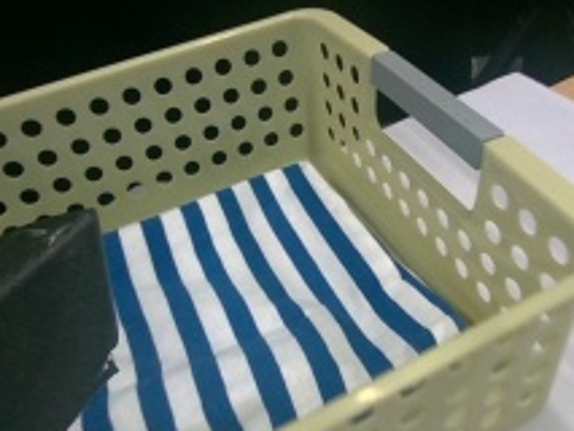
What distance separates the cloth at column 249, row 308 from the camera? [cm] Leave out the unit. 24
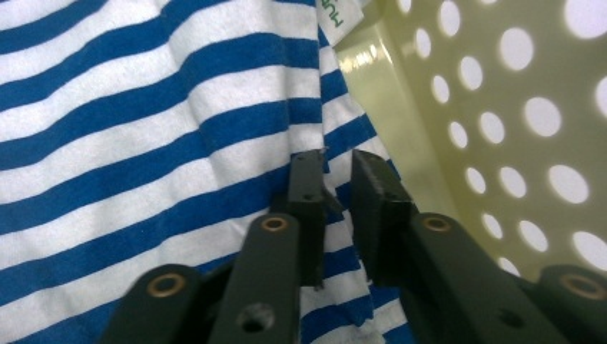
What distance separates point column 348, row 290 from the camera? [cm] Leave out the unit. 10
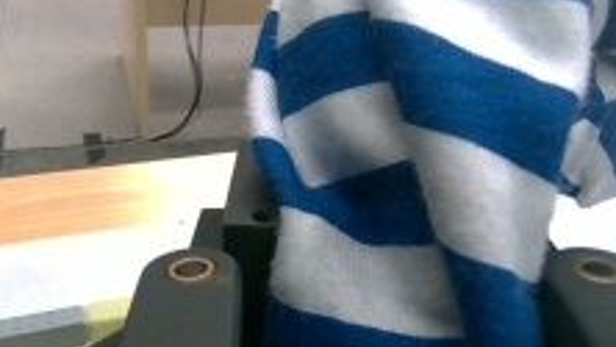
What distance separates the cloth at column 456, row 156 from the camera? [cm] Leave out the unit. 7
